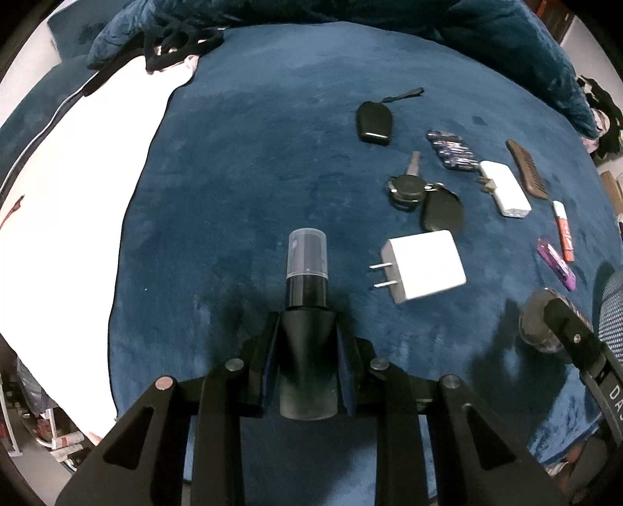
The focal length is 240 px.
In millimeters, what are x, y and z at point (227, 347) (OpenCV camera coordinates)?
(-51, 54, 136)

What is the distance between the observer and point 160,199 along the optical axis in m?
0.171

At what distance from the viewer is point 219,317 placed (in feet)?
0.466

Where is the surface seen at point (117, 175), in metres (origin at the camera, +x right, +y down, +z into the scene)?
(-0.200, -0.088, 0.179)

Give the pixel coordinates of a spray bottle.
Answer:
[307, 311]

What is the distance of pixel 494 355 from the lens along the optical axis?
0.435 ft

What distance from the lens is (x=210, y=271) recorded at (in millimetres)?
152

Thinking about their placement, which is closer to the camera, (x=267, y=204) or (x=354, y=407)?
(x=354, y=407)

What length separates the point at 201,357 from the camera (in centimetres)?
13.3

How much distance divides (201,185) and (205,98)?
0.146 m

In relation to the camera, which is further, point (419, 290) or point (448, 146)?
point (448, 146)

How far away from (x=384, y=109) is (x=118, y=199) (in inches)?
10.81

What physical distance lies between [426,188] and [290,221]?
115 millimetres

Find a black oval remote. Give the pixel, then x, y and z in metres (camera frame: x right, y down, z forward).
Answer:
(374,123), at (0.059, -0.125, 0.189)

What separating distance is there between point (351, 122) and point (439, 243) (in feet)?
0.476

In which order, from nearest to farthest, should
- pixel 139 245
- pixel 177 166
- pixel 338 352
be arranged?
1. pixel 338 352
2. pixel 139 245
3. pixel 177 166

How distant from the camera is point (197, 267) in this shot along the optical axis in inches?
6.00

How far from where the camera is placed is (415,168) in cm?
18.0

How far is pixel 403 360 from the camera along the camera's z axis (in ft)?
0.442
